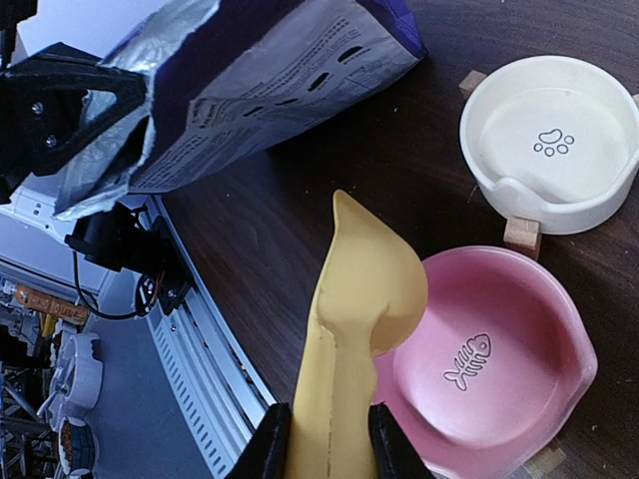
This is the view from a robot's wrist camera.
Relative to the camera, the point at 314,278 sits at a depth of 31 cm.
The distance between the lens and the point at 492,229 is 23 cm.
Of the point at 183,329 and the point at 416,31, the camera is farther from the point at 183,329.
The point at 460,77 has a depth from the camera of 29 cm.
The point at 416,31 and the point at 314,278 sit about 27 cm from each other.
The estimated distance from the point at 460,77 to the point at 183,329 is 43 cm.
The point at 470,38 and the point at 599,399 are 35 cm apart.
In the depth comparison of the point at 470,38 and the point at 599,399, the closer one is the point at 599,399.
